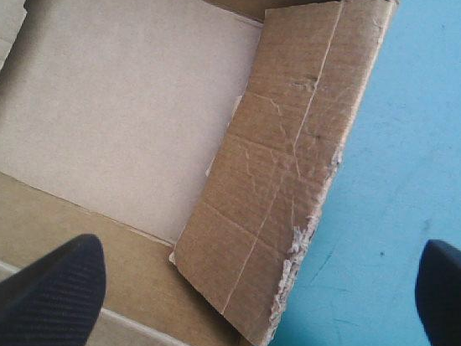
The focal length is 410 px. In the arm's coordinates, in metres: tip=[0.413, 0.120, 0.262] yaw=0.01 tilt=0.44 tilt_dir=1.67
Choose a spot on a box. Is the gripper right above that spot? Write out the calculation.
Box: pixel (125, 80)
Spot straight below the gripper: (265, 237)
Offset right in the picture ~ -0.106 m
Offset up in the picture ~ 0.100 m
Picture right, in the arm's axes = (cos(yaw), sin(yaw)) = (cos(0.01), sin(0.01)) = (1.000, 0.010)
Picture up, in the arm's axes = (-sin(yaw), cos(yaw)) = (-0.010, 1.000)
Move = offset right * picture right + offset up * picture up = -0.106 * (1.000, 0.010) + 0.100 * (-0.010, 1.000) = (-0.107, 0.099) m
New position = tip + move = (0.413, 0.120) + (-0.107, 0.099) = (0.306, 0.219) m
Distance to move = sqrt((-0.107)**2 + 0.099**2) = 0.146 m
Lined up (within 0.02 m)? 0.146 >= 0.02, so no
